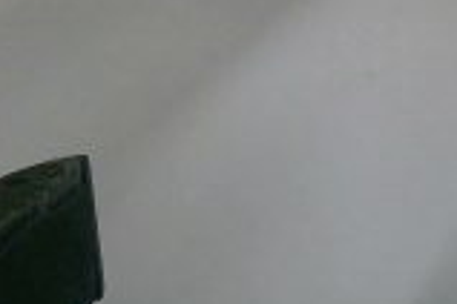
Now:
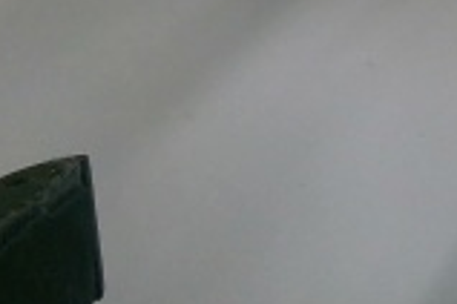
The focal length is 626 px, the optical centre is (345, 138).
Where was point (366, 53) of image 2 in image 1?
[364, 60]
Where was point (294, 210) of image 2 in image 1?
[292, 216]
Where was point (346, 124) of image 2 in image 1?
[344, 131]
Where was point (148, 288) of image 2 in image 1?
[146, 292]
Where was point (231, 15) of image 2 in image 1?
[230, 22]
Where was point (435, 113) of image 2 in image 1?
[432, 121]
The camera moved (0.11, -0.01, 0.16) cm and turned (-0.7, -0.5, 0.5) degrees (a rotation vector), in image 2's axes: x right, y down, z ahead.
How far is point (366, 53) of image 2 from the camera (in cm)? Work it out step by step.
In image 1: (364, 60)
Lens distortion: small
Without the rotation = (364, 60) rotated by (0.7, 0.5, -0.5) degrees = (369, 52)
Disparity in x = 369 − 366 = 3 px, too small to triangulate
Depth ≈ 20.3 cm
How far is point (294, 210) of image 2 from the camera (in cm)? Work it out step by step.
In image 1: (292, 216)
Lens distortion: small
Without the rotation = (292, 216) rotated by (0.7, 0.5, -0.5) degrees = (298, 209)
Disparity in x = 298 − 294 = 4 px, too small to triangulate
Depth ≈ 16.4 cm
